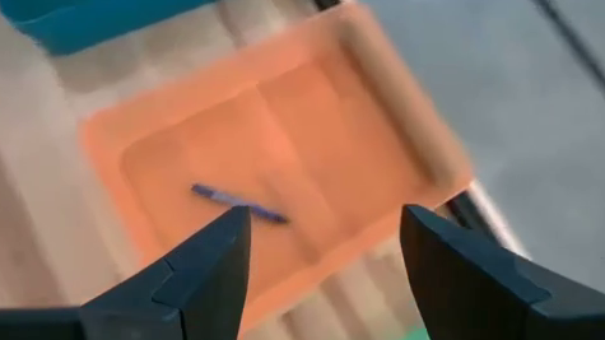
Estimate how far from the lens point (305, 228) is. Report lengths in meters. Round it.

about 0.37 meters

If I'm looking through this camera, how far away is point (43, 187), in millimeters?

about 337 millimeters

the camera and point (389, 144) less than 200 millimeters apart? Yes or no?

no

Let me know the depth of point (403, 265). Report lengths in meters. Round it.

about 0.38 meters

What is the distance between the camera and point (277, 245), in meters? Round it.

about 0.36 meters

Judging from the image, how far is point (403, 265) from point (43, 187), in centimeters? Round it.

about 32 centimeters

